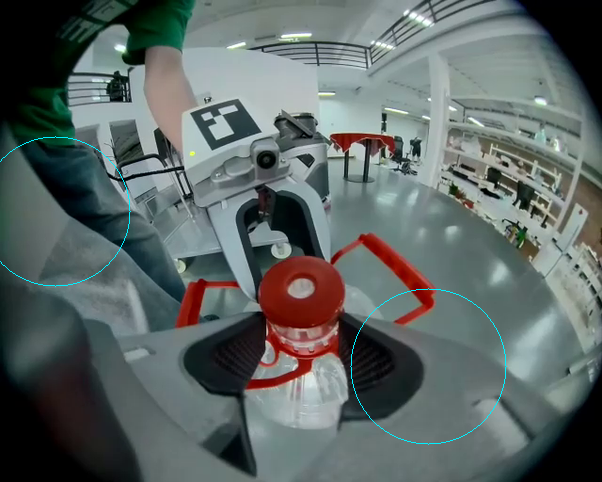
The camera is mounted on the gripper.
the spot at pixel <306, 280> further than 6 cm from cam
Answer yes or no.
Yes
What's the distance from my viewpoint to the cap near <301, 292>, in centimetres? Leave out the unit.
9.7
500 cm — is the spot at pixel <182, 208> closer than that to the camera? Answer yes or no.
Yes
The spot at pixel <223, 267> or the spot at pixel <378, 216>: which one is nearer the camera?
spot at pixel <223, 267>
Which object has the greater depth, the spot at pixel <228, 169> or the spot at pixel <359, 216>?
spot at pixel <359, 216>
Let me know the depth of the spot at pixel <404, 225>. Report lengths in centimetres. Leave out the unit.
108.8
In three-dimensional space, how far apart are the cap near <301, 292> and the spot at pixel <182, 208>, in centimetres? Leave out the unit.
303.0
